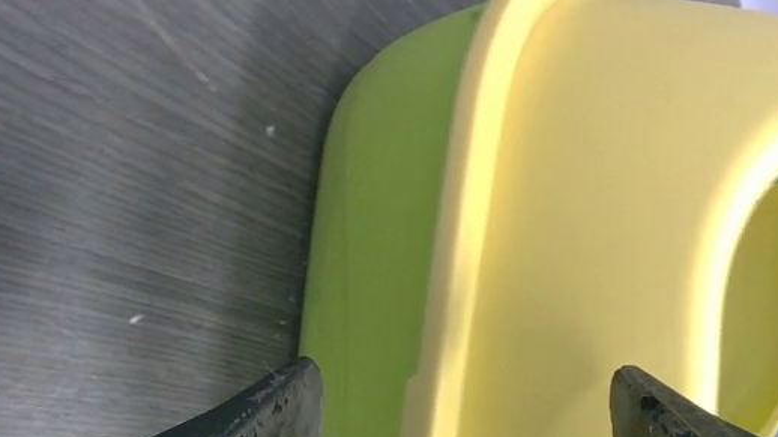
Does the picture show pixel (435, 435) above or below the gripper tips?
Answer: Below
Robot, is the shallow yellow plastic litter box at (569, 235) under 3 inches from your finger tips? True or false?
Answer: True
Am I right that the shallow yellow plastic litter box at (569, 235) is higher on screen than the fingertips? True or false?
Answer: True
